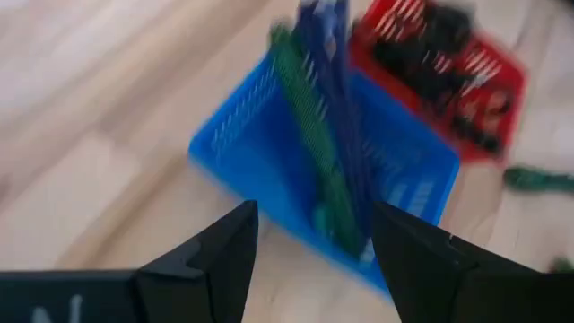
With respect to the gripper tips, the lateral displacement of the red basket at pixel (482, 59) is 16 centimetres to the right.
The forward distance from the fingertips along the approach axis to the blue basket at pixel (246, 146) is 12 centimetres.
The forward offset of the red basket at pixel (482, 59) from the gripper's fingertips along the gripper's axis is 18 centimetres.
The side-to-side move that centers the gripper on the blue basket at pixel (246, 146) is 4 centimetres to the left.
